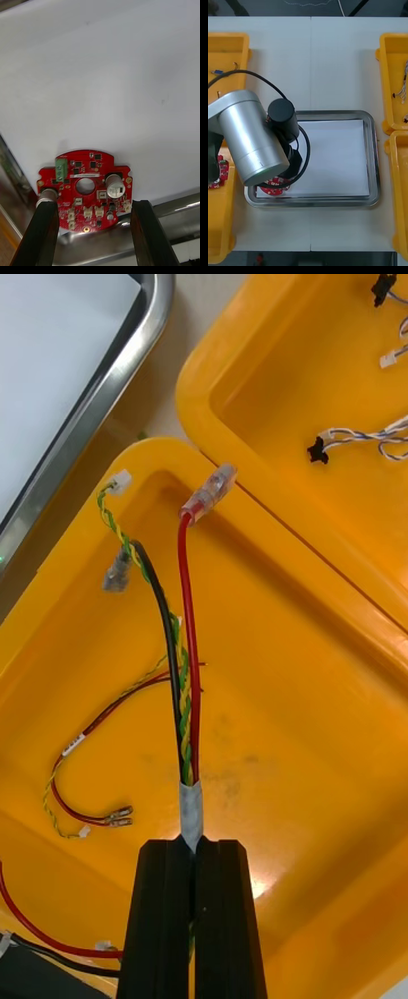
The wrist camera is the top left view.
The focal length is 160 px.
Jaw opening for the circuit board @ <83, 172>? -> 9.1 cm.
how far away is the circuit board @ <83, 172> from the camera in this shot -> 15.3 cm.
